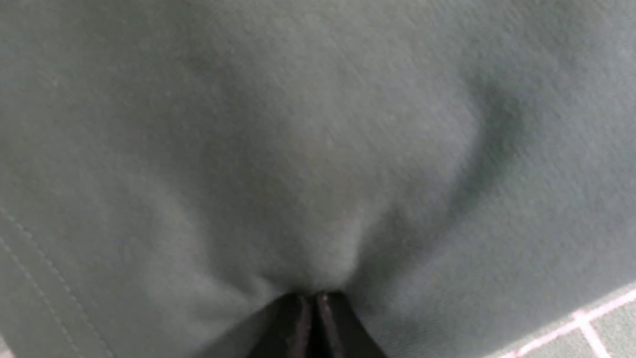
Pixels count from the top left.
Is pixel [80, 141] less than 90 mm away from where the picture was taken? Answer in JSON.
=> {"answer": false}
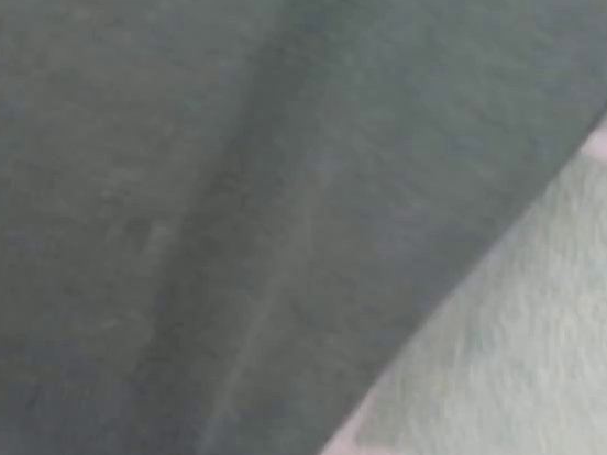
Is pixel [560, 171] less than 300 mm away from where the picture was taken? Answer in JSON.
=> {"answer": true}
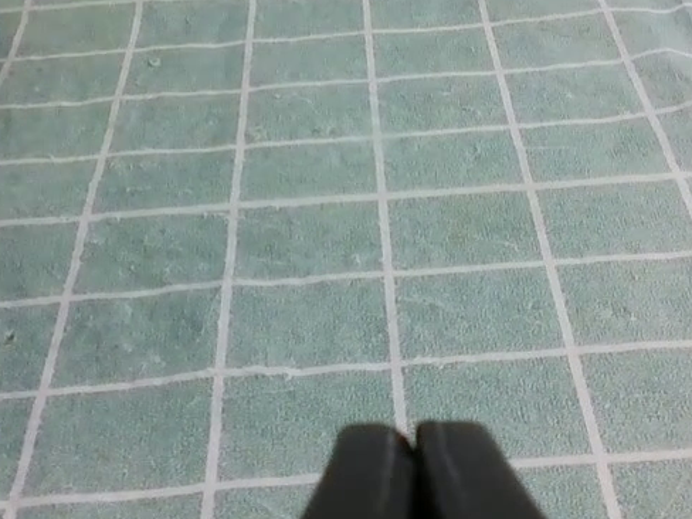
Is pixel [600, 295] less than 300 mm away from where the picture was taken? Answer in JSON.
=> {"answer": false}
